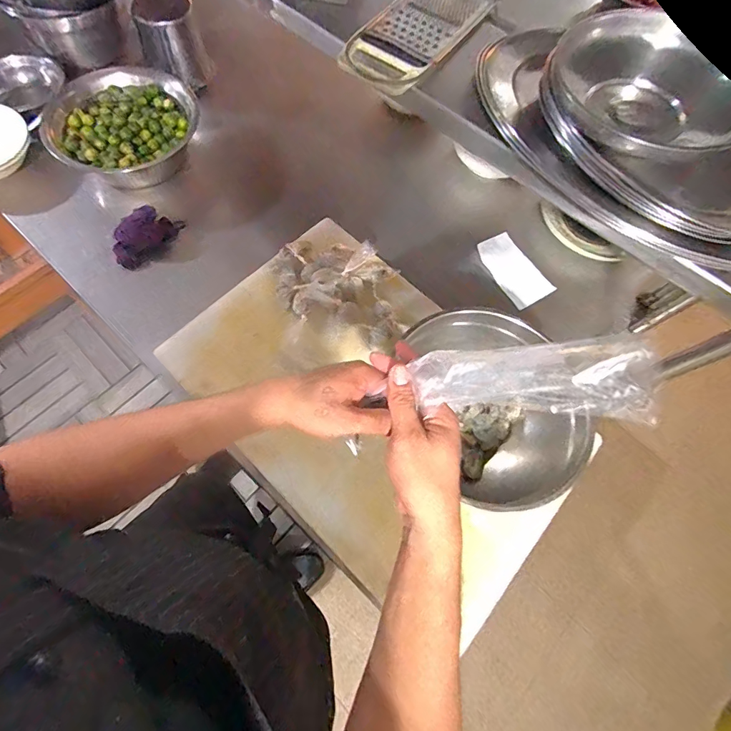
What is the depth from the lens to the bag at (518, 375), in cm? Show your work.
Edges: (405, 365), (658, 384)
Physical span across the line of sight ≈ 20.5 cm
Span in the image = √((658 - 405)² + (384 - 365)²) = 254 px
Focal length ≈ 420 px
Distance = focal length × physical span / span in the image = 420 × 20.5 / 254 = 33.9 cm
